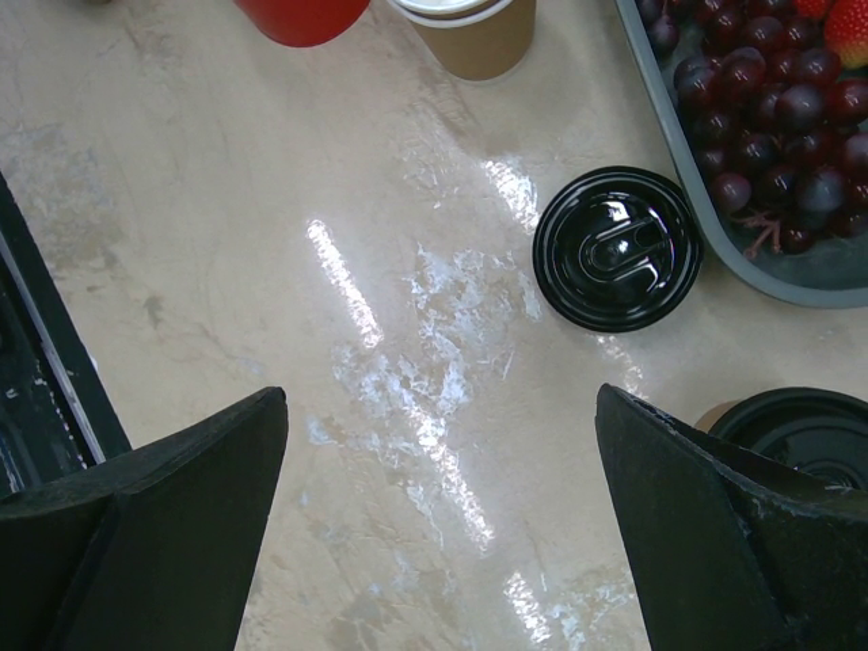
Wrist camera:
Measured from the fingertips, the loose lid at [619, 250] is 20 centimetres away.
